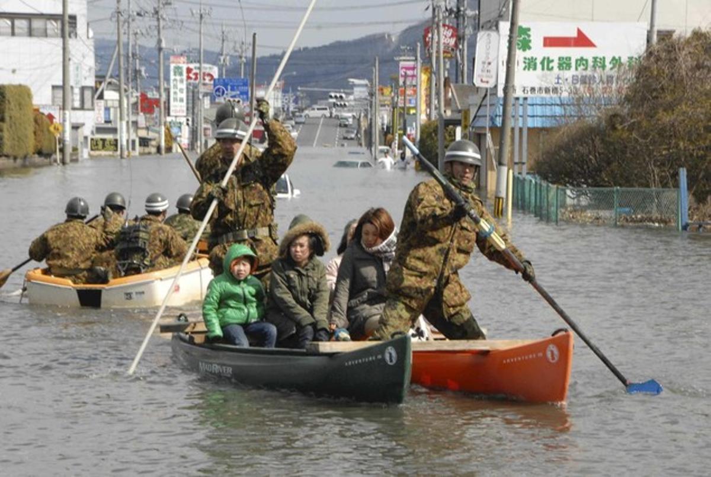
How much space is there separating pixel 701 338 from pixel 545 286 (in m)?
5.49

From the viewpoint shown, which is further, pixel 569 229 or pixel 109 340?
pixel 569 229

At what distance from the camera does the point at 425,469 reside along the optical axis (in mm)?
10227

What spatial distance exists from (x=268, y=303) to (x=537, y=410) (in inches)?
97.6

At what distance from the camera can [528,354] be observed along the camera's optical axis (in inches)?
468

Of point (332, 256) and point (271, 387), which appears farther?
point (332, 256)

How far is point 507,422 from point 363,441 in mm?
1290

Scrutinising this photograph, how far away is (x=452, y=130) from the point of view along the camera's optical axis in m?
62.0

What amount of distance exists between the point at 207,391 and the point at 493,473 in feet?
11.7

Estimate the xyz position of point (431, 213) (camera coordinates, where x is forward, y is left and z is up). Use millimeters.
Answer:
(11453, -559, 188)

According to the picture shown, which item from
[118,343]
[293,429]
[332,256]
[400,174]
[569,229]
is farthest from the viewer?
[400,174]

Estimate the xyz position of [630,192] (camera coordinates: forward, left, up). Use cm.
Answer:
(3262, -580, 97)

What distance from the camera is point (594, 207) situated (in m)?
33.8

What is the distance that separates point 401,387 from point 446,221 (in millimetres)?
1309

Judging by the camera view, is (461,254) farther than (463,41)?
No

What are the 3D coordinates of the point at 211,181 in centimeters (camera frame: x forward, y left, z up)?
(1402, 130, 51)

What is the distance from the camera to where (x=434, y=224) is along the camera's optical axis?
11461 mm

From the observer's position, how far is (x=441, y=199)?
37.9 feet

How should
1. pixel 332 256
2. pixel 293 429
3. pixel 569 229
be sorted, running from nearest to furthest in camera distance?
pixel 293 429 → pixel 332 256 → pixel 569 229

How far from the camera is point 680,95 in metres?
33.1

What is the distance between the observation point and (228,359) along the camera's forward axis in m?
12.7

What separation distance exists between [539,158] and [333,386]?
3036 centimetres

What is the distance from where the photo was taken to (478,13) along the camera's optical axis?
70188 millimetres
